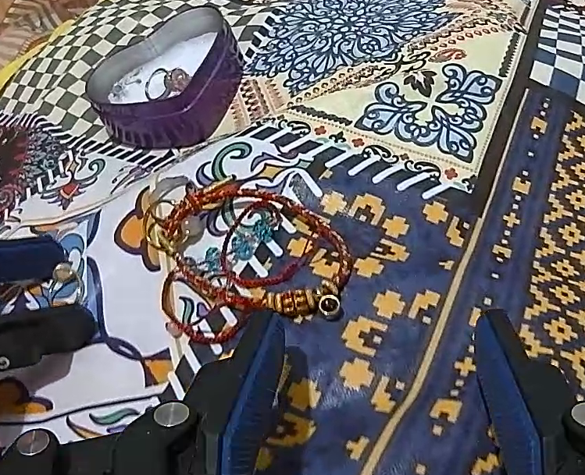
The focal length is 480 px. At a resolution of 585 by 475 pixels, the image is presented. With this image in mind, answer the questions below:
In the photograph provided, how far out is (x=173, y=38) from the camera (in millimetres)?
297

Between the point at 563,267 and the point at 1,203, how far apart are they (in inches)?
12.11

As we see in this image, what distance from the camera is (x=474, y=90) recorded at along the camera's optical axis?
0.639ft

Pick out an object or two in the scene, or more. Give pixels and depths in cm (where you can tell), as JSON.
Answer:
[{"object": "bracelets", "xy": [249, 250]}, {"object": "tin", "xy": [167, 94], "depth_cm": 26.1}]

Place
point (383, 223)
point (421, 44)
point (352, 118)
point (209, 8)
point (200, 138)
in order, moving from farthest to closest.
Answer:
point (209, 8) → point (200, 138) → point (421, 44) → point (352, 118) → point (383, 223)

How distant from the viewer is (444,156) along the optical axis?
18.2 cm

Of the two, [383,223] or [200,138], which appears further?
[200,138]

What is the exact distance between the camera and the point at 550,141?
18.4 centimetres

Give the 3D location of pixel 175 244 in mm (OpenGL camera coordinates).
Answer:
(-44, -3, -177)

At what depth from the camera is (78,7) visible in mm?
893

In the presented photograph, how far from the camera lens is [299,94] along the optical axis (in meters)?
0.249

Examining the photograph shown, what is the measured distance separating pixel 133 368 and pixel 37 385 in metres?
0.039

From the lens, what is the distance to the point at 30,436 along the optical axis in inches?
2.91

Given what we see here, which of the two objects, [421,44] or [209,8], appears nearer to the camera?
[421,44]

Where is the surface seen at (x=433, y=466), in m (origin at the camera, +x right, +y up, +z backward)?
(0.031, -0.055, -0.102)

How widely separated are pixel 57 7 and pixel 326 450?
1.056 metres

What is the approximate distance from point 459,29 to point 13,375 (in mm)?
254

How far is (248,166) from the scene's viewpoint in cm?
19.0
